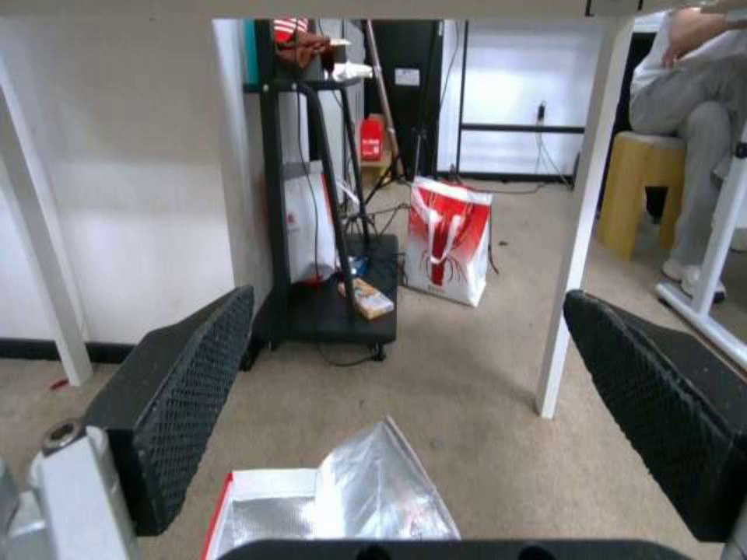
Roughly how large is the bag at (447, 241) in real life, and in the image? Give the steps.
Physical size ~ 27.9 cm
Edges: (408, 238), (488, 245)
Apparent size = sqrt((488 - 408)**2 + (245 - 238)**2) = 80 px
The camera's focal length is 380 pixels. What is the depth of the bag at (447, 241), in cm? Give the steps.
Depth = focal length * physical size / apparent size = 380 * 27.9 / 80 = 132.5 cm
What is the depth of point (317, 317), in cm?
110.7
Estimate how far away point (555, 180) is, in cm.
281.8
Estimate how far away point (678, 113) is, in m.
1.486
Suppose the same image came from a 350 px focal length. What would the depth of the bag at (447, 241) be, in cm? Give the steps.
Depth = focal length * physical size / apparent size = 350 * 27.9 / 80 = 122.1 cm
